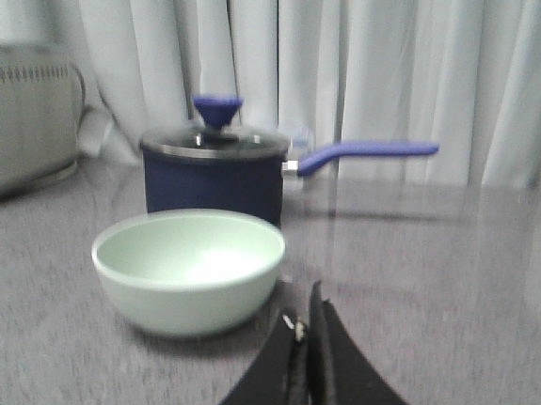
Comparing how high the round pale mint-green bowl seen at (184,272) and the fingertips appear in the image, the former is higher.
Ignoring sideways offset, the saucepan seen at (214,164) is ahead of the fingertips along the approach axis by 35.0 centimetres.
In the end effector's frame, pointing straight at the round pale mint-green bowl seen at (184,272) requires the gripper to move down.
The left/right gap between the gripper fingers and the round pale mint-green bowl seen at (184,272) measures 10.1 centimetres to the left.
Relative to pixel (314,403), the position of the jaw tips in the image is higher.
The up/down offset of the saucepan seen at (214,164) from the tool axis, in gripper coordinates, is 4.4 centimetres down.
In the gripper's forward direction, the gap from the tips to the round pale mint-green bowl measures 25.2 centimetres.
